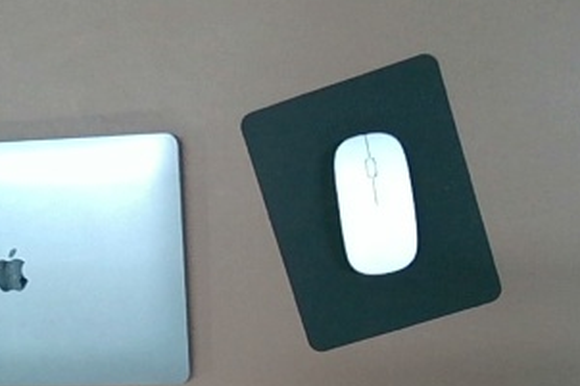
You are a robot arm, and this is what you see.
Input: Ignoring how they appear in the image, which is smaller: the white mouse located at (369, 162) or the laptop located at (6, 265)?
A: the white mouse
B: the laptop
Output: A: the white mouse
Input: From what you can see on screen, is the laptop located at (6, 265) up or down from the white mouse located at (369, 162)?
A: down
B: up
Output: A: down
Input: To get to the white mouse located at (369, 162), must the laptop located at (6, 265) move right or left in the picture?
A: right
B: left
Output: A: right
